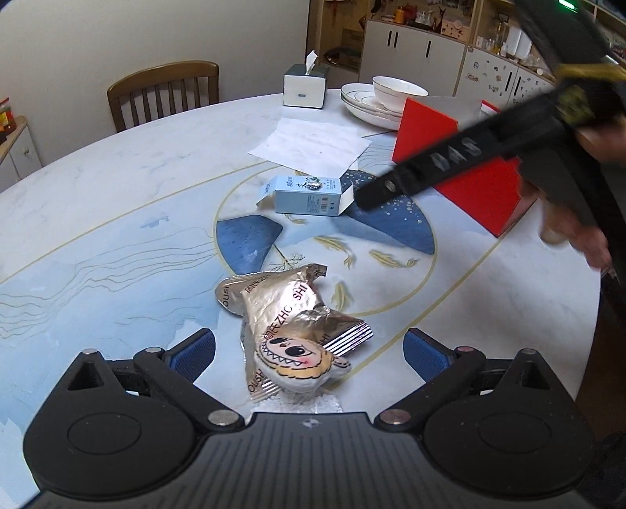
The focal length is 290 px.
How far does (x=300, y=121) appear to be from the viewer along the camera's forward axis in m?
0.503

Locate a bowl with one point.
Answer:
[399,88]

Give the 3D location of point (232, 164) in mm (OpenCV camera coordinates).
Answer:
(-109, -136, 390)

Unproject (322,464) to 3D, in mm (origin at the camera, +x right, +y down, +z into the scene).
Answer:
(2, 38, 46)

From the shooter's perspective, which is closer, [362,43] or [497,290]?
[497,290]

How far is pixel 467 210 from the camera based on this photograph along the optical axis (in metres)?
0.358

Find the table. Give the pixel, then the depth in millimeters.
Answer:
(117, 188), 343 millimeters

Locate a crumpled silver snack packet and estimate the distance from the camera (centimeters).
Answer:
[290, 325], 19.5 centimeters

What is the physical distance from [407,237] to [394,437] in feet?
0.936

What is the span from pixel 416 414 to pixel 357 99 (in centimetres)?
59.7

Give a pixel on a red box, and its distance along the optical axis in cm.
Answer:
(486, 194), 32.3 cm

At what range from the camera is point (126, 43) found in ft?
2.299

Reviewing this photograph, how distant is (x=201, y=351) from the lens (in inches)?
4.59

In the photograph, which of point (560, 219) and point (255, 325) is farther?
point (255, 325)

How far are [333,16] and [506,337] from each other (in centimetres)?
329.6

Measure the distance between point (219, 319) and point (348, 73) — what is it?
297.4 centimetres

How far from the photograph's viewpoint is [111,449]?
4.0 cm

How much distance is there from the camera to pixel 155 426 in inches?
2.00

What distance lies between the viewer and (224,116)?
0.513 metres

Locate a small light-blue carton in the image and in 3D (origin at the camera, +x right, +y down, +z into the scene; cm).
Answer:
(307, 195), at (-0.3, -6.9, 30.4)

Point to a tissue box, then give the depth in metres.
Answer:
[305,86], 0.530 metres

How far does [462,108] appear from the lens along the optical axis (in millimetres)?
455

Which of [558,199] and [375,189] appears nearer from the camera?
[558,199]
